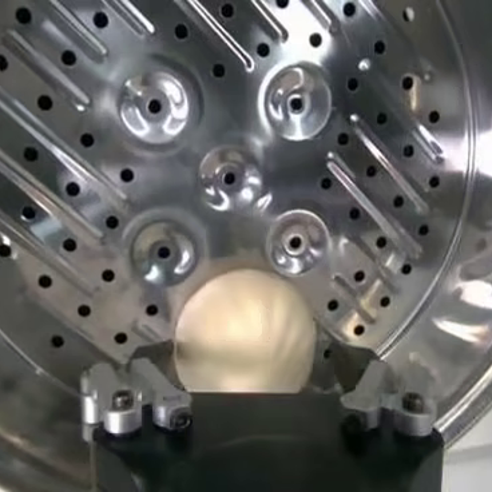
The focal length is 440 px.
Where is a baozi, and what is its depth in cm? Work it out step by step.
Location: (242, 334)
Edge pixels: (176, 330), (316, 332)
Size in the image = sqrt((316 - 176)^2 + (332 - 330)^2) = 140 px
True size ≈ 7.7 cm
Distance from the camera = focal length * true size / size in the image = 440 * 7.7 / 140 = 24.2 cm
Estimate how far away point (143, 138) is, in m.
0.211
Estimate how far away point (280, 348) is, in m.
0.225
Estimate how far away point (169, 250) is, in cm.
22.8
